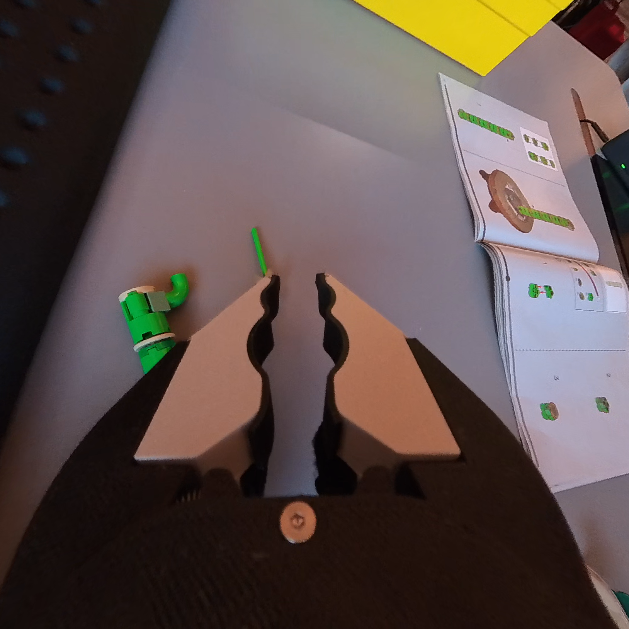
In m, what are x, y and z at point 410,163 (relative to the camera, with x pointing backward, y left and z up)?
(-0.264, -0.081, 0.128)

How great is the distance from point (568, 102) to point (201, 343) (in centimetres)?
60.2

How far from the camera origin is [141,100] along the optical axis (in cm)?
17.5

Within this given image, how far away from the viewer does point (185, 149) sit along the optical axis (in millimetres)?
179

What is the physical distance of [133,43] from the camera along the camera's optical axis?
164mm

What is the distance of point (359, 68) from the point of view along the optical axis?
269 millimetres

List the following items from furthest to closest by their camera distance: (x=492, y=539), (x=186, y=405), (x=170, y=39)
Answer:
(x=170, y=39), (x=186, y=405), (x=492, y=539)

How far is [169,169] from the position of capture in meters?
0.17

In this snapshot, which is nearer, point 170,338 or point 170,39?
point 170,338

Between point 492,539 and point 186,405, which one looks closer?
point 492,539

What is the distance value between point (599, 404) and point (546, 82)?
1.405 ft

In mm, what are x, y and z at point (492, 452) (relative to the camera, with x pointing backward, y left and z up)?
(-67, -36, -28)

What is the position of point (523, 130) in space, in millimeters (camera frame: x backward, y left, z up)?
(-362, -240, 213)

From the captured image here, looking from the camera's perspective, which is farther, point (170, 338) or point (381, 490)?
point (170, 338)

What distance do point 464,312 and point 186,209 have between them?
0.680ft

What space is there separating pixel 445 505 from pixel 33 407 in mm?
151

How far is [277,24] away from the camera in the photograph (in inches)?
9.47

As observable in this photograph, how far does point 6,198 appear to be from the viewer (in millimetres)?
118

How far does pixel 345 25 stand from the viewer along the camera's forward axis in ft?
0.91

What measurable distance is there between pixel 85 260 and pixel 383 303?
17.0 centimetres

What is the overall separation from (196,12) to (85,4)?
0.09 metres

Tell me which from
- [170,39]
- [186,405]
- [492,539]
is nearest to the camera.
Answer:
[492,539]

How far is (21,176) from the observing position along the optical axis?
121mm
